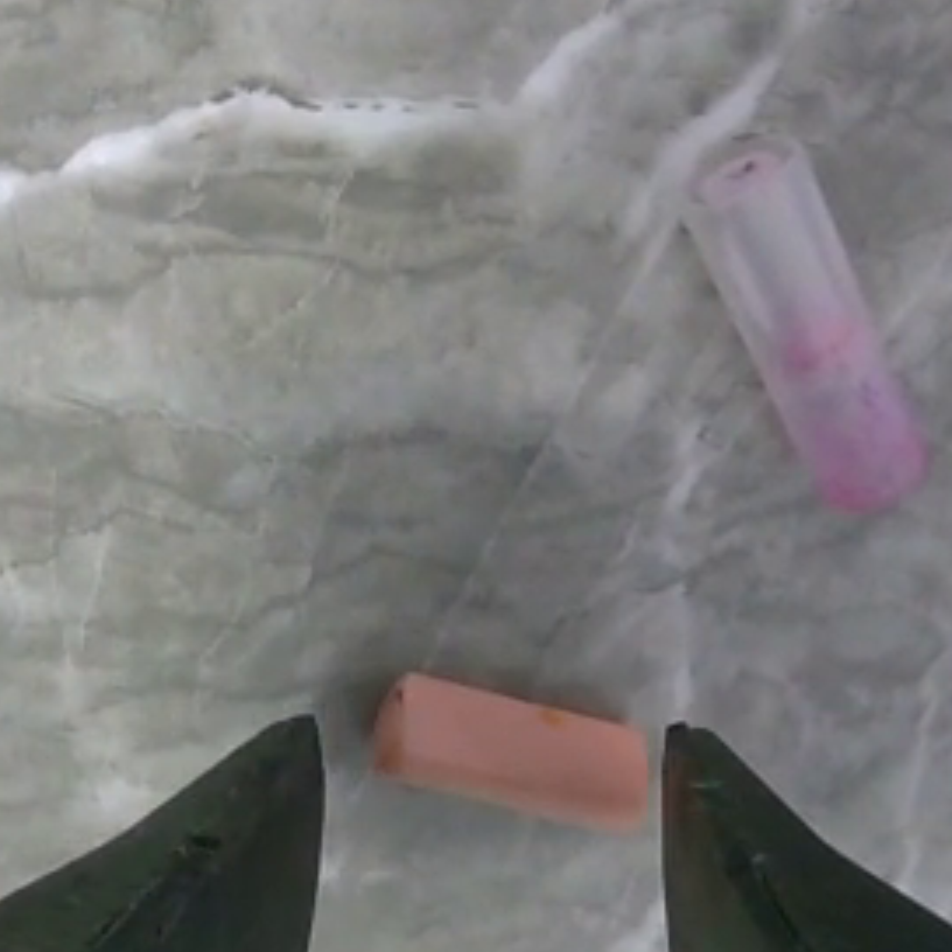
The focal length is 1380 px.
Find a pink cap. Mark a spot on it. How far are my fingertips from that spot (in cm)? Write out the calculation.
Where the fingertips would meet: at (485, 755), depth ~ 14.9 cm
Pink cap: at (806, 334), depth ~ 13.5 cm
Forward = object depth - fingertip depth = 13.5 - 14.9 = -1.4 cm
Right of the fingertips ~ 3.2 cm
Down from the fingertips ~ -4.3 cm
Straight-line distance = sqrt(forward**2 + right**2 + down**2) = sqrt((-1.4)**2 + 3.2**2 + (-4.3)**2) = 5.5 cm
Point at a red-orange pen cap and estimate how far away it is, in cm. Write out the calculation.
Pixel: (509, 747)
Opposite edges: (503, 801), (527, 703)
Size in pixels = sqrt((527 - 503)**2 + (801 - 703)**2) = 101 px
True size ~ 1.2 cm
Distance from the camera = focal length * true size / size in pixels = 1380 * 1.2 / 101 = 16.4 cm
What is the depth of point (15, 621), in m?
0.14
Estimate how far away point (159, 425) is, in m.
0.14
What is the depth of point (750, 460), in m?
0.15
